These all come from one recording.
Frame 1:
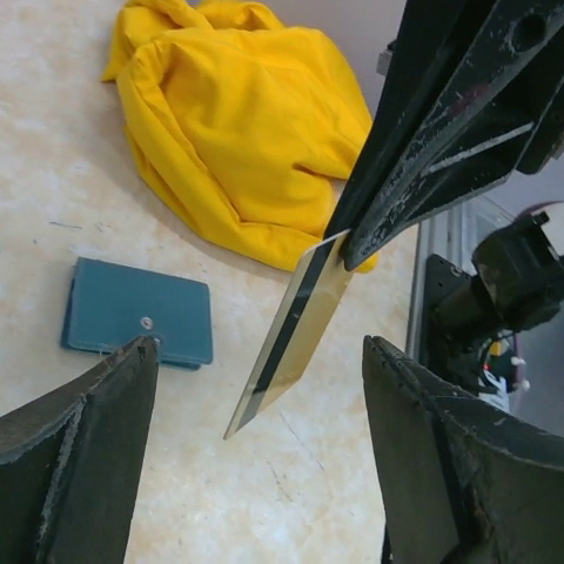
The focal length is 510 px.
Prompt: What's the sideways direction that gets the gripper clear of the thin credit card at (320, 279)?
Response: left

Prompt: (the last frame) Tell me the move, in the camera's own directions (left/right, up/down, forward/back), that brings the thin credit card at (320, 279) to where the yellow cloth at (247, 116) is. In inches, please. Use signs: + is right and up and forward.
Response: -1.1, 5.6, 11.2

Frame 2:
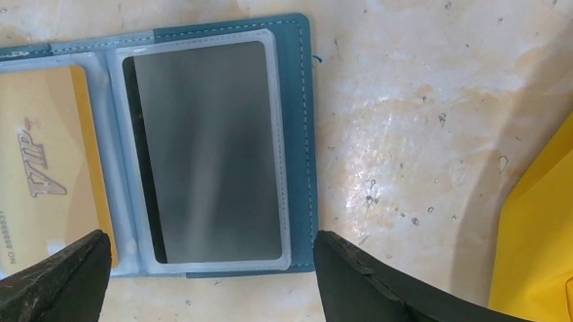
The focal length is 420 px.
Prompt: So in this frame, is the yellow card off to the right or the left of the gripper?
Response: left

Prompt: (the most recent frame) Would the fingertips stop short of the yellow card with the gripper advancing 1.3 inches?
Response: Yes

